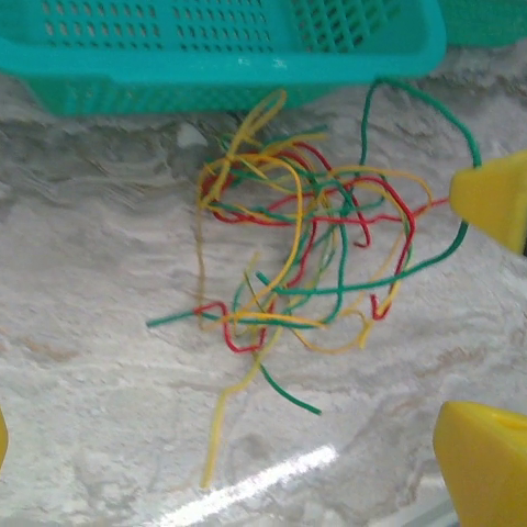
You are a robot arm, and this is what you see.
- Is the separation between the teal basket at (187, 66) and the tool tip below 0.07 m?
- No
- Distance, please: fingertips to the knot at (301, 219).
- 0.230 m, roughly.
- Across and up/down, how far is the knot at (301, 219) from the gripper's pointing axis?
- Move 0.059 m right and 0.031 m down.
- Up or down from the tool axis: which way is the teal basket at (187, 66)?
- The gripper should go up.
